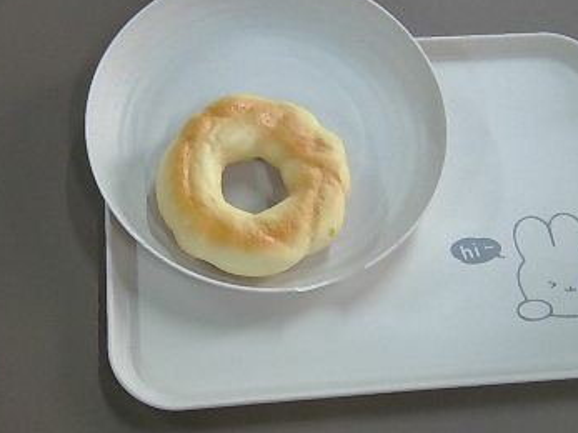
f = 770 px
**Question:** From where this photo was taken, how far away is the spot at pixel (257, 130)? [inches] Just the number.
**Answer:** 16.6

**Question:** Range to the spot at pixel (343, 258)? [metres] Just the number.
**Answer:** 0.420

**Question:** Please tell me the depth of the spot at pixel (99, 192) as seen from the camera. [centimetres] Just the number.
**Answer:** 43.5

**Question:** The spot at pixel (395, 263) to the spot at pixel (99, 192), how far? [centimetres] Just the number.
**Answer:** 17.0

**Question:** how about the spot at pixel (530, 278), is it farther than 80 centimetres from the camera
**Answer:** No

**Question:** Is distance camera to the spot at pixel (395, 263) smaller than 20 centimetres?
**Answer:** No

